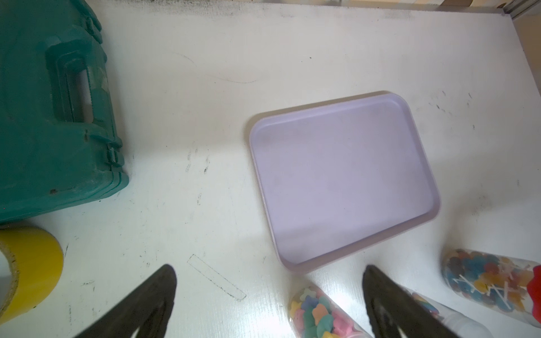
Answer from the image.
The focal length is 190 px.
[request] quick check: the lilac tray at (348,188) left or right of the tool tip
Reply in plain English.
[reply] Hmm, right.
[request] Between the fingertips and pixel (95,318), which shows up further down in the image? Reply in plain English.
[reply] In the image, pixel (95,318) appears further down.
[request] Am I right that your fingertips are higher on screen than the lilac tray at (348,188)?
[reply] No.
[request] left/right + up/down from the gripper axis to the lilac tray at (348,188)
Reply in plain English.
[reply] The in-plane displacement from the gripper axis to the lilac tray at (348,188) amounts to 5.1 inches to the right and 3.2 inches down.
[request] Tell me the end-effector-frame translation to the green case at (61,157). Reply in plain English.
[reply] 8.5 inches to the left, 0.4 inches up and 4.6 inches forward from the fingertips.
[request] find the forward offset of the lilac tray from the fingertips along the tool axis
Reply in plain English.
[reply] Around 8.0 inches forward.
